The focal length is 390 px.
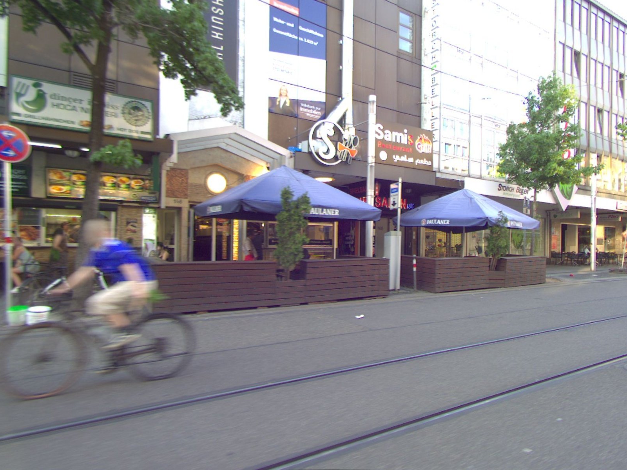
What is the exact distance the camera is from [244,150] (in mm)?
12981

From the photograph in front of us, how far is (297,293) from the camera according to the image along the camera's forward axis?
8.94 metres

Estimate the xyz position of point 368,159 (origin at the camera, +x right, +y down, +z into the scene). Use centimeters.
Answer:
(180, -232, 1237)

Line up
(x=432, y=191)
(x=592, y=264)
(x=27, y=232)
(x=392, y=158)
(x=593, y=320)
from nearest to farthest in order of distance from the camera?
(x=593, y=320)
(x=27, y=232)
(x=392, y=158)
(x=432, y=191)
(x=592, y=264)

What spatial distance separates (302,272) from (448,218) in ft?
21.2

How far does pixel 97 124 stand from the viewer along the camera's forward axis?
7932 millimetres

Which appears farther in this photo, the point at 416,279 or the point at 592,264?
the point at 592,264

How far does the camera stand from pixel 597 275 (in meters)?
15.7

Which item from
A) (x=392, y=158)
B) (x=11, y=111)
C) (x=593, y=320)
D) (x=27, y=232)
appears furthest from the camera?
(x=392, y=158)

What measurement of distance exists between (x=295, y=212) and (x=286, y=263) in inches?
44.6

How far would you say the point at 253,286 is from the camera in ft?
27.5

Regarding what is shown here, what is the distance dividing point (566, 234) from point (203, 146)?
2429 cm

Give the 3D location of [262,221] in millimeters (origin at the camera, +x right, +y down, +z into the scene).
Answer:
(-1818, -473, 13948)

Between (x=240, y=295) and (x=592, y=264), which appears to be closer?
(x=240, y=295)

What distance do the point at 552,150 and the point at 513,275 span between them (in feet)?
16.7

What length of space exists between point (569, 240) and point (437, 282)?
63.8 ft

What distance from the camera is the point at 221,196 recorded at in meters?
9.60

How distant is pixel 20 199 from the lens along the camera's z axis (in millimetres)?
10676

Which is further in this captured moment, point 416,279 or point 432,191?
point 432,191

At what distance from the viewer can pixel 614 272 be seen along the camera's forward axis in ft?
57.7

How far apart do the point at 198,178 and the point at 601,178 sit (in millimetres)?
28399

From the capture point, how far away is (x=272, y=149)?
41.6ft

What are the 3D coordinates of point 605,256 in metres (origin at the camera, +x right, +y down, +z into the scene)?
(20.78, 1.48, 26.41)
